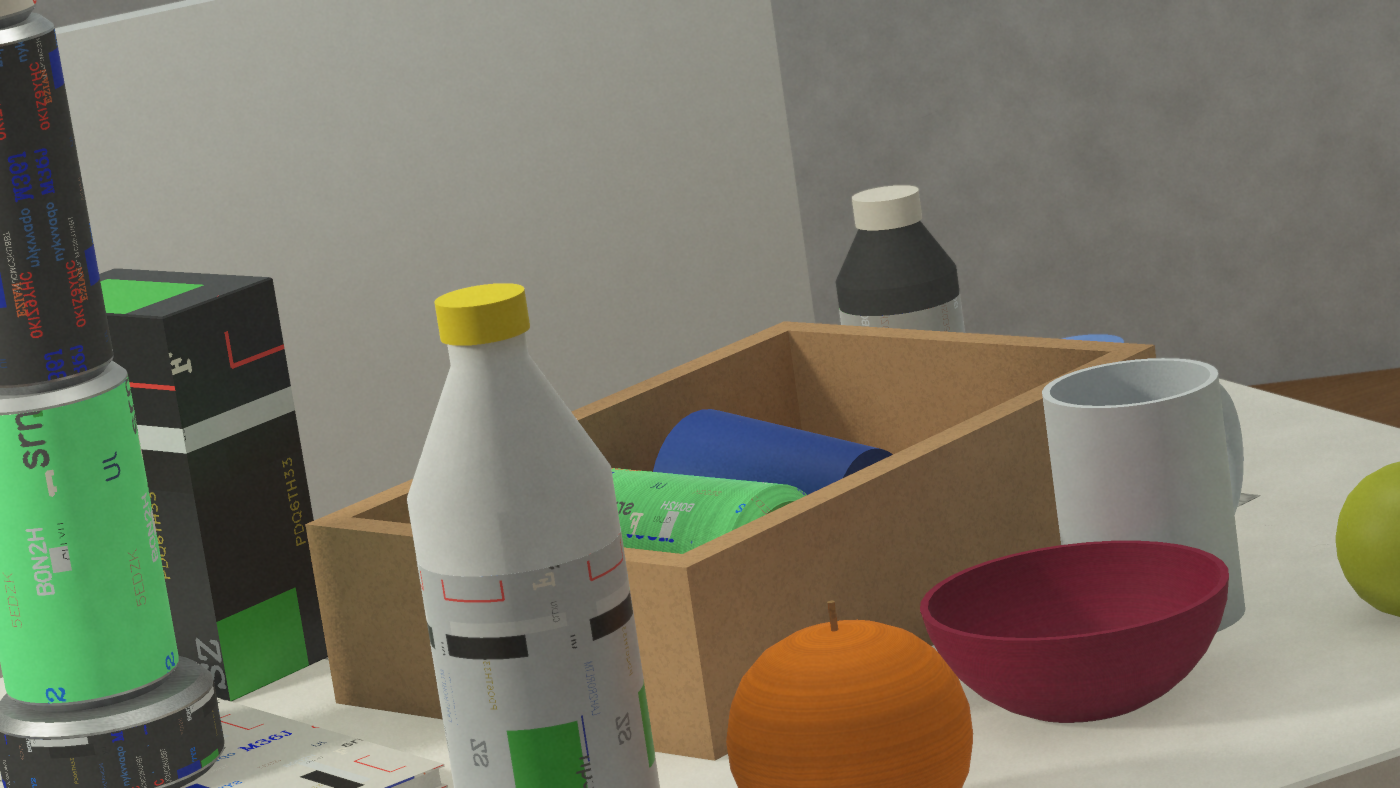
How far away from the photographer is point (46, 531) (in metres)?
1.610

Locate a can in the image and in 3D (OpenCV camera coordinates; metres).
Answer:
(79,551), at (-0.229, 0.058, 1.614)

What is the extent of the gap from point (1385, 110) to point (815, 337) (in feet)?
7.870

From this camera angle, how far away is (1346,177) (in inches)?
166.76

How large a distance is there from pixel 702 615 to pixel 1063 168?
2.692 m

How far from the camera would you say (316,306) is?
2273 millimetres

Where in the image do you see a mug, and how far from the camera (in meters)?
(1148, 459), 1.649 meters

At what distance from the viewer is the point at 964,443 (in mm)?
1713

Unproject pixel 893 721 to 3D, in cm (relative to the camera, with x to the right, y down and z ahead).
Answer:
(6.5, 10.9, 145.8)

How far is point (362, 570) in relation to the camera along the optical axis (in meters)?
1.708

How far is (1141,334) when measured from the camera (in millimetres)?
4289

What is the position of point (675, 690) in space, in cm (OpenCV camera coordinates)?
(-0.9, 10.9, 161.3)

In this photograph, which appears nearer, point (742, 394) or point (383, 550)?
point (383, 550)

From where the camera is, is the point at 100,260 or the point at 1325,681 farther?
the point at 100,260

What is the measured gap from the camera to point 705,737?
1610 mm

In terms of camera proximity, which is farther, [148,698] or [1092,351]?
[1092,351]

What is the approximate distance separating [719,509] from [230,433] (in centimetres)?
20.4

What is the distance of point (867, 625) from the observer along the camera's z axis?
1.491m

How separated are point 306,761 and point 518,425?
267 millimetres
